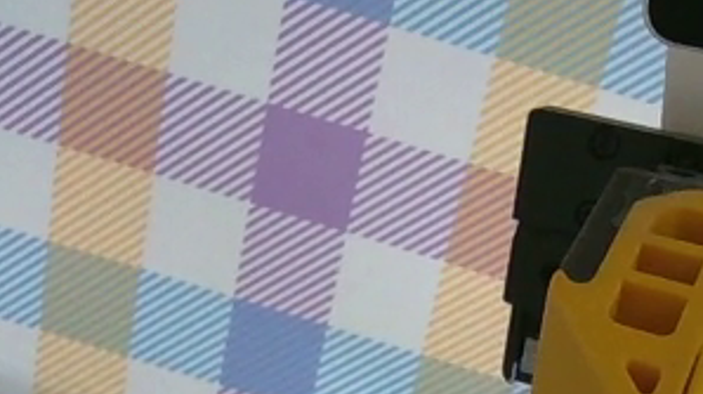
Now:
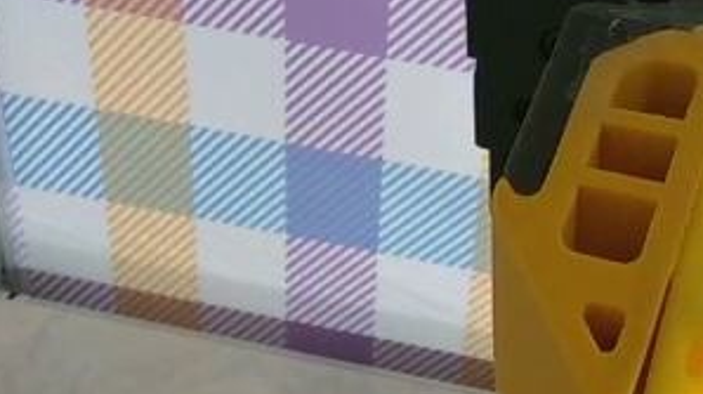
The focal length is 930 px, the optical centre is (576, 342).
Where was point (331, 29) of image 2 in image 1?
[297, 199]
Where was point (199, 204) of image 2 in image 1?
[135, 344]
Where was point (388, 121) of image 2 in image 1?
[338, 290]
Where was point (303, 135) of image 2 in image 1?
[252, 292]
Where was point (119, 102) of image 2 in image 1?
[73, 238]
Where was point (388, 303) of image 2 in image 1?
out of view
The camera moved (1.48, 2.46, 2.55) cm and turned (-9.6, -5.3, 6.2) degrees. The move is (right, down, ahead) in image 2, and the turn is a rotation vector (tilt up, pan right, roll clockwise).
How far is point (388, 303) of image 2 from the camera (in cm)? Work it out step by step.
In image 1: out of view, so can't triangulate
Depth by eye ≈ 87.3 cm
